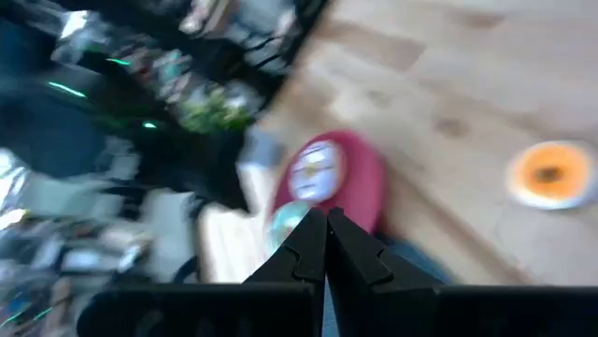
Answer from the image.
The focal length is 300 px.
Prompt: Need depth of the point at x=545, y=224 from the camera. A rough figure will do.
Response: 22 cm

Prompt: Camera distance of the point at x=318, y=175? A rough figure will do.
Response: 39 cm

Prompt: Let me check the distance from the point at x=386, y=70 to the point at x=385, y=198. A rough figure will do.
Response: 18 cm

